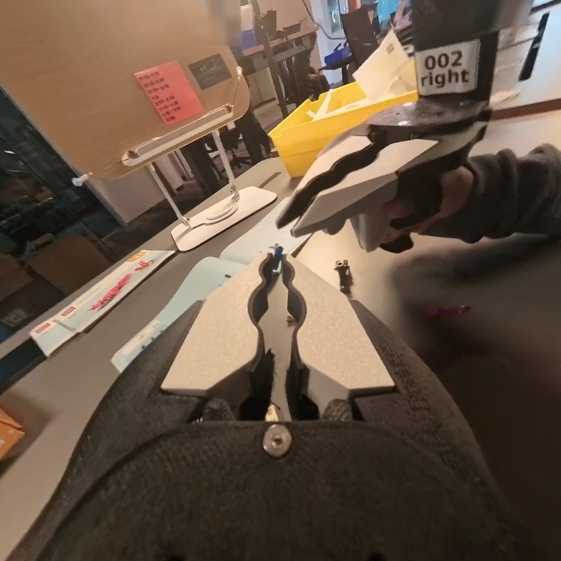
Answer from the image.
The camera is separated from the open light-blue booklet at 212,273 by 31.6 cm.
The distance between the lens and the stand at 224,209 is 50.3 cm.
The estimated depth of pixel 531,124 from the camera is 36.0 cm.
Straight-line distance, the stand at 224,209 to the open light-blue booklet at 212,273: 23.7 cm.
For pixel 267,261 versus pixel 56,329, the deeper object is pixel 56,329.
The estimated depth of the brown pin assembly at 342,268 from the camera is 24.8 cm.
